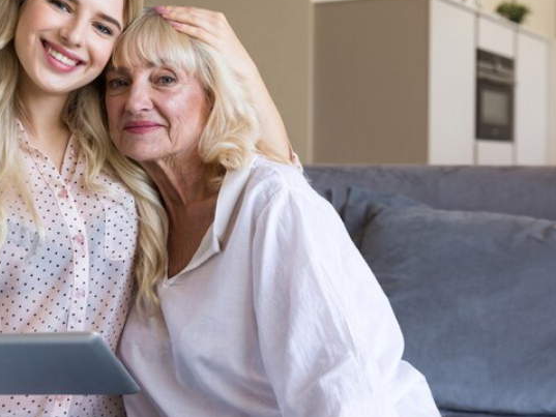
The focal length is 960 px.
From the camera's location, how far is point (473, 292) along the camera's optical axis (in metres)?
2.06

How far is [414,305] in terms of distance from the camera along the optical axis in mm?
2072

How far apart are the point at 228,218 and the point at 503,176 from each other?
3.67ft

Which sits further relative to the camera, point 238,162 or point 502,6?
point 502,6

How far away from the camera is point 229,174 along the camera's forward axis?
60.4 inches

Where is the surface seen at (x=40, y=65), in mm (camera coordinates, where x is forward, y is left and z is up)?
(1659, 416, 251)

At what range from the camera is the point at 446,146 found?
601 cm

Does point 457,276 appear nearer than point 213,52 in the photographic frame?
No

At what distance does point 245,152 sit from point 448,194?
1024mm

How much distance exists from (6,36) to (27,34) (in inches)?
3.0

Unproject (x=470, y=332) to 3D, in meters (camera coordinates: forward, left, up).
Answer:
(2.02, -0.40, -0.26)

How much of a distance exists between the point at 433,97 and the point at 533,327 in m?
3.89

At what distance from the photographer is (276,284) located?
1.43m

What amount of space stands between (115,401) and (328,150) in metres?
4.36

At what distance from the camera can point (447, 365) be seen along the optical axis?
6.61ft

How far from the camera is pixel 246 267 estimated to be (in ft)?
4.89

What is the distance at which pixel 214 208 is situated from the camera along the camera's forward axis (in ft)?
5.32

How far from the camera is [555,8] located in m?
8.81

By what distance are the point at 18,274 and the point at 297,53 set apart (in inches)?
177

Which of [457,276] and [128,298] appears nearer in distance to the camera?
[128,298]

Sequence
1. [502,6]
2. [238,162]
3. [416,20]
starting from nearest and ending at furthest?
[238,162] < [416,20] < [502,6]

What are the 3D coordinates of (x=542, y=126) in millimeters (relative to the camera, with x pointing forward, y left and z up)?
(8147, -2225, 691)

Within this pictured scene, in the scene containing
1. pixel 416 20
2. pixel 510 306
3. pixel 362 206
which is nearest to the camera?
pixel 510 306
